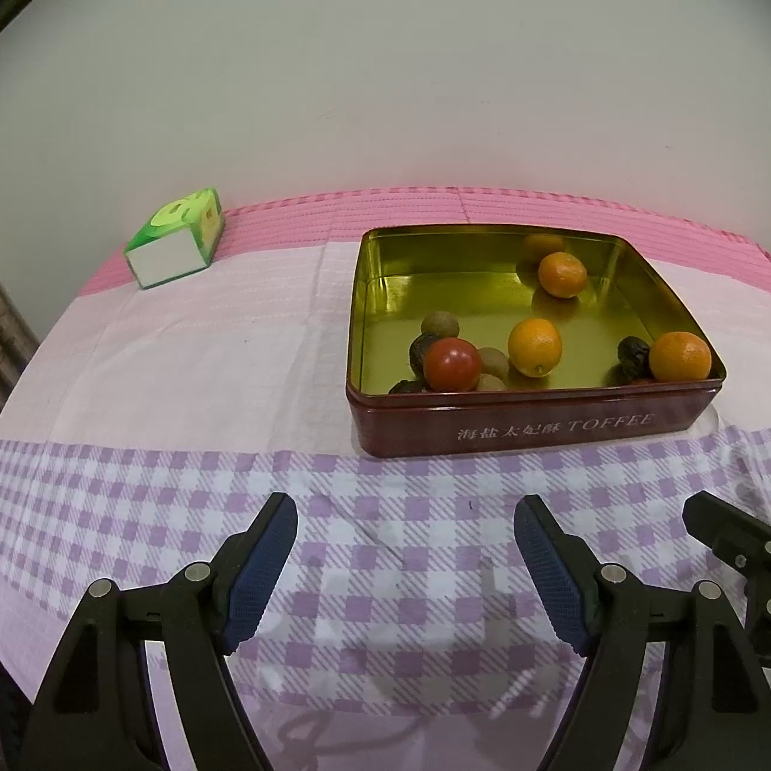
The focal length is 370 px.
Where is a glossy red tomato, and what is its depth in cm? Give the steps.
Pixel: (453, 362)
Opposite edges: (424, 365), (481, 365)
Apparent size = 481 - 424 = 57 px
True size ~ 3.1 cm
Distance = focal length * true size / apparent size = 370 * 3.1 / 57 = 20.1 cm
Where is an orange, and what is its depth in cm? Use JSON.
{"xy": [535, 346], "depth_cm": 21.1}
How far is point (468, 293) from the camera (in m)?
0.29
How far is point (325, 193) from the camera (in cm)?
45.1
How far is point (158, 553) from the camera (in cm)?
16.5
